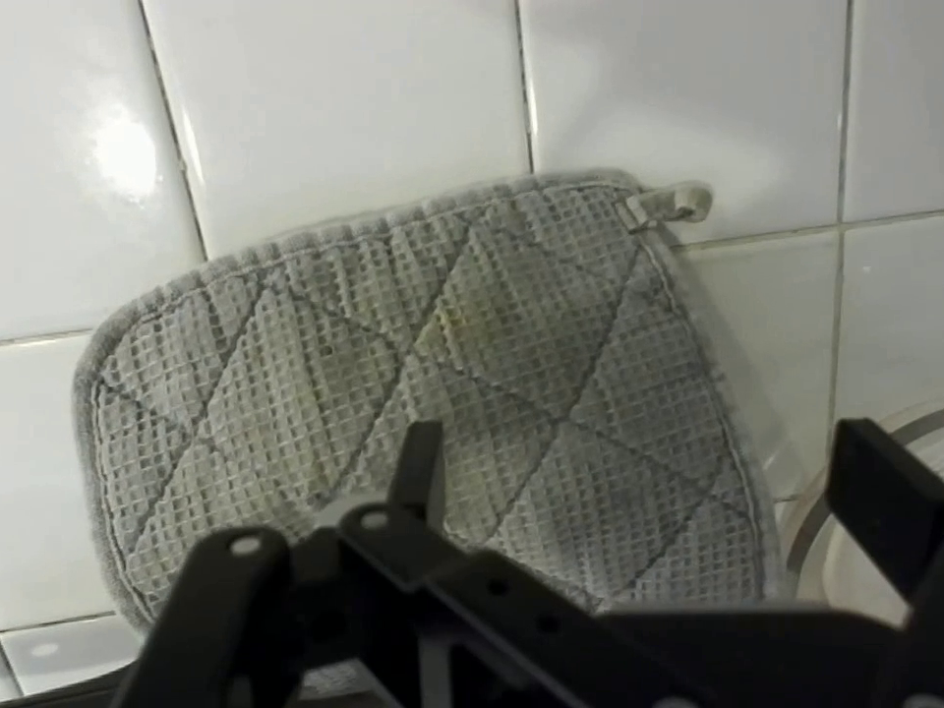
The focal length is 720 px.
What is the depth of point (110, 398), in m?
0.209
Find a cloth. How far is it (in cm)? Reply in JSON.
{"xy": [483, 363], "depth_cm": 20.6}
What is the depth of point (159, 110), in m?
0.222
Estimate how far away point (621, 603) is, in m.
0.225
